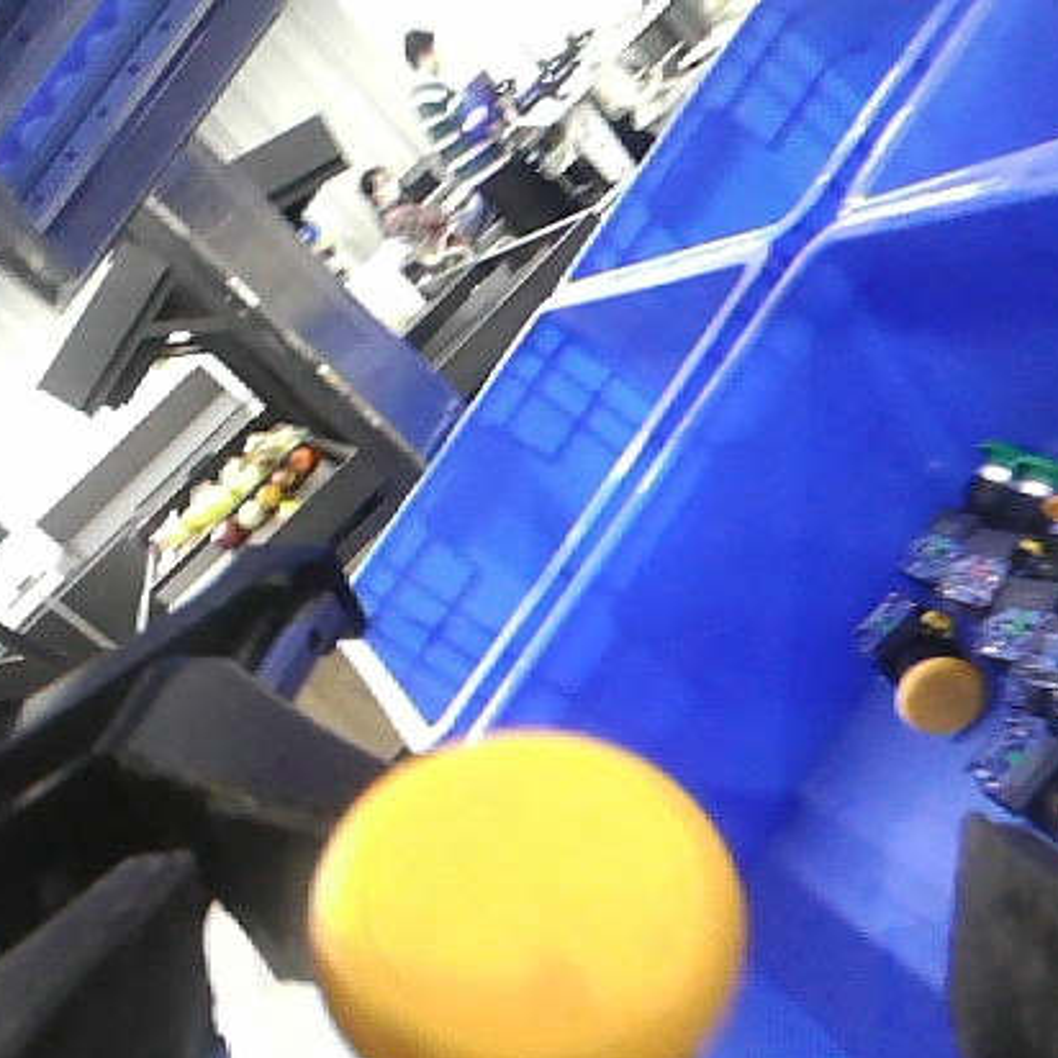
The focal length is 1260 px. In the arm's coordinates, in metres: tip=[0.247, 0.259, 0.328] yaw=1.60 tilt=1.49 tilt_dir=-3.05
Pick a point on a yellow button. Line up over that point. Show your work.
Yellow button: pixel (527, 923)
Going straight down, the gripper lands at: (584, 934)
Error right in the picture ≈ 0.003 m
Error up in the picture ≈ -0.010 m
Picture right, in the arm's axes = (cos(yaw), sin(yaw)) = (cos(1.60), sin(1.60)) = (-0.029, 1.000)
Picture up, in the arm's axes = (-sin(yaw), cos(yaw)) = (-1.000, -0.029)
Move = error right × picture right + error up × picture up = 0.003 × (-0.029, 1.000) + (-0.010) × (-1.000, -0.029) = (0.010, 0.003) m
Goal = tip + move = (0.247, 0.259) + (0.010, 0.003) = (0.257, 0.262) m
Length of the move = √(0.010² + 0.003²) = 0.010 m
Already lined up (within 0.02 m)? 0.010 < 0.02, so yes
